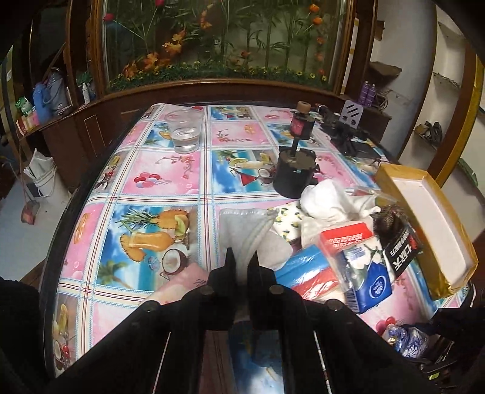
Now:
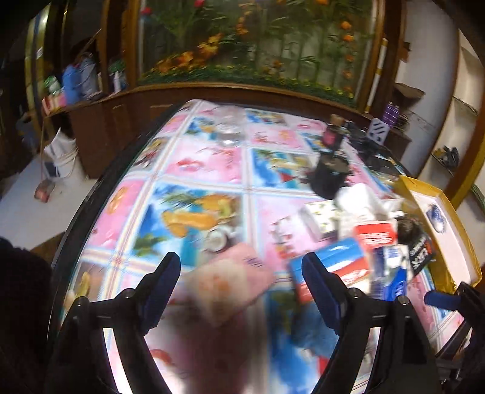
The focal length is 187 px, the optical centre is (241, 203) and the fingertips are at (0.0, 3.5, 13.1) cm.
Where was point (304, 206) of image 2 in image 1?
[265, 212]
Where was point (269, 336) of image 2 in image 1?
[230, 358]
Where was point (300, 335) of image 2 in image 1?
[258, 356]
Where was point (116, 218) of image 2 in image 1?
[81, 247]
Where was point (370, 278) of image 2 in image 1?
[341, 289]
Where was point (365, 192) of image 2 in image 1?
[333, 190]
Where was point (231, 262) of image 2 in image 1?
[181, 286]
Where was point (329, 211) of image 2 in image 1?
[292, 215]
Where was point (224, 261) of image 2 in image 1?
[174, 287]
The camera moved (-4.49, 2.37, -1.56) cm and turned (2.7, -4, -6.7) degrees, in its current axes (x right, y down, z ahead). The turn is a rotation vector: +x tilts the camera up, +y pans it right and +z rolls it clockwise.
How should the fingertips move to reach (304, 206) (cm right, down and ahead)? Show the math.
In image 1: (265, 212)
Lens distortion: too large to triangulate
Depth by eye: about 24.7 cm
Right of the camera: about 8.6 cm
Down from the camera: about 0.4 cm
Offset = (right, down, depth) - fingertips = (8.6, 0.4, 24.7) - (0.0, 3.5, 13.1) = (8.6, -3.1, 11.6) cm
Between the fingers? no
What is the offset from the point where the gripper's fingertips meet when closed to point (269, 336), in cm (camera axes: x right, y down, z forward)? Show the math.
In image 1: (230, 358)
Lens distortion: too large to triangulate
Depth by eye: about 14.5 cm
Right of the camera: about 2.6 cm
Down from the camera: about 12.7 cm
Offset = (right, down, depth) - fingertips = (2.6, 12.7, 14.5) - (0.0, 3.5, 13.1) = (2.6, 9.2, 1.4) cm
Between the fingers? no
